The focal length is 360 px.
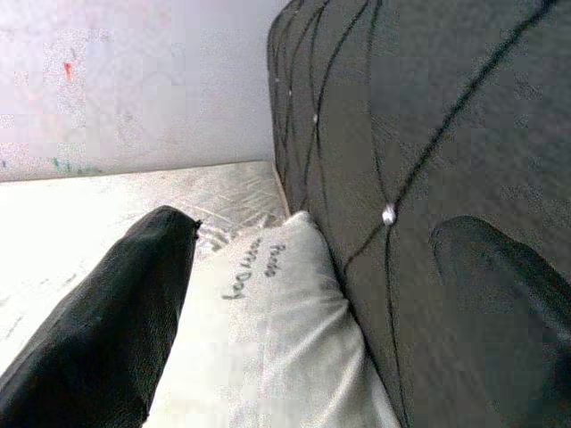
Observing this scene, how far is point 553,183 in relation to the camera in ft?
0.485

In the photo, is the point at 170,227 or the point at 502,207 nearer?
the point at 170,227

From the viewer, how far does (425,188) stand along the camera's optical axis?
0.816 ft

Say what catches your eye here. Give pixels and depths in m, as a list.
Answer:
- pillow [276,339]: 0.378 m

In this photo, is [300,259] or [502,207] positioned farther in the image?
[300,259]

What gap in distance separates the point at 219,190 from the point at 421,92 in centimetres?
94.2

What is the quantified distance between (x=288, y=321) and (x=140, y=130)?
1.107 meters

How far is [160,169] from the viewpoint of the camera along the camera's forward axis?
1.338 metres

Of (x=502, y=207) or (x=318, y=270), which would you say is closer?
(x=502, y=207)

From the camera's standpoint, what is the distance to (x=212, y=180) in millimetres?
1218

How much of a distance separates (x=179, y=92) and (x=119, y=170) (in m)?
0.373

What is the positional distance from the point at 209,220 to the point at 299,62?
48.6 centimetres

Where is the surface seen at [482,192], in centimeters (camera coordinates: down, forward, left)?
(-1.0, 19.0, -10.3)

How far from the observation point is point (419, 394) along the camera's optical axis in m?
0.273

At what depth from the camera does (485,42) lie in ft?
0.612

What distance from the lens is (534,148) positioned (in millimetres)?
156

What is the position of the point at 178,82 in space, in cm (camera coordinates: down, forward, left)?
(-43.4, 123.3, 35.9)

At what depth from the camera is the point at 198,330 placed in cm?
41.9
